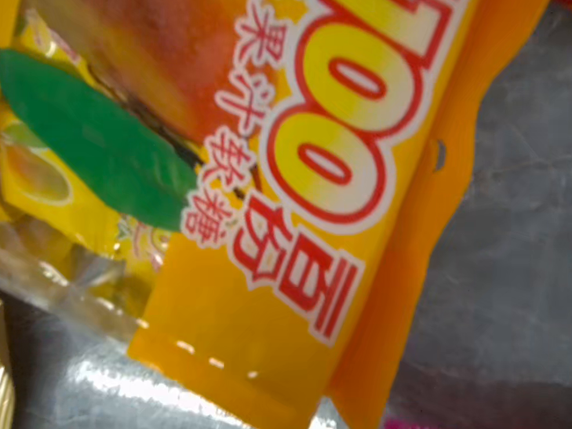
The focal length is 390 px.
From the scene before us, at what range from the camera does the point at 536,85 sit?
131 millimetres

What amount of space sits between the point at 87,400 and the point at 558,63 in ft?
0.660

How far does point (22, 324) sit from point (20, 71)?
10.1 cm

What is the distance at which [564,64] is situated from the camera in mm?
131

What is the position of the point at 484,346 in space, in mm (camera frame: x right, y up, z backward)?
(69, -43, -131)

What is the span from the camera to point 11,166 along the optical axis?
92mm

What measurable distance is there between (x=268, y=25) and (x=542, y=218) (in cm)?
10.8

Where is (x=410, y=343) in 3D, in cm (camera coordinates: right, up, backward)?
(4.4, -4.3, -13.4)

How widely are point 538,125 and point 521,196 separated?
0.022 meters

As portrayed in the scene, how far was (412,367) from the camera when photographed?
13.4 centimetres

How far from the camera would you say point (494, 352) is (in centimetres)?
13.1

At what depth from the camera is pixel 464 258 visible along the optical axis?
133 millimetres

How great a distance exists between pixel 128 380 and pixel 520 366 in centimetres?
14.2

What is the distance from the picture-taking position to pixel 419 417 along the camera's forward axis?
0.133 meters

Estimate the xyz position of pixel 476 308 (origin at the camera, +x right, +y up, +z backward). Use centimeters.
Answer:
(6.6, -3.1, -13.2)

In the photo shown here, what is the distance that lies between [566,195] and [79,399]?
18.9 centimetres

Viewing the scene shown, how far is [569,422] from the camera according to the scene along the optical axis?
127mm

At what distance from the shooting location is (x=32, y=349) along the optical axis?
0.149 meters
